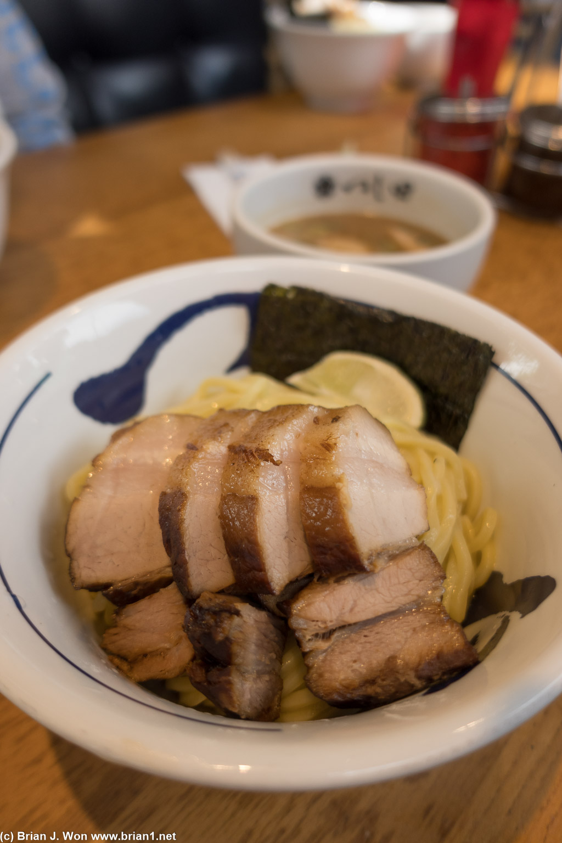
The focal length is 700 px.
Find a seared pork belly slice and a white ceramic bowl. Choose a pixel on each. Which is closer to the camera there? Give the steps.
Seared pork belly slice: at (201, 506), depth ≈ 21.1 cm
White ceramic bowl: at (371, 196), depth ≈ 36.7 cm
Comparison: 21.1 < 36.7
Closer: seared pork belly slice
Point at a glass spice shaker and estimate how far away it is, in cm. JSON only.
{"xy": [458, 132], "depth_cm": 44.3}
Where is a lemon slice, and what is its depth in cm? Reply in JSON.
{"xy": [364, 385], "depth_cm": 26.6}
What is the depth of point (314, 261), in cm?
27.1
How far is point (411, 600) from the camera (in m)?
0.206
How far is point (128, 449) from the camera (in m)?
0.237
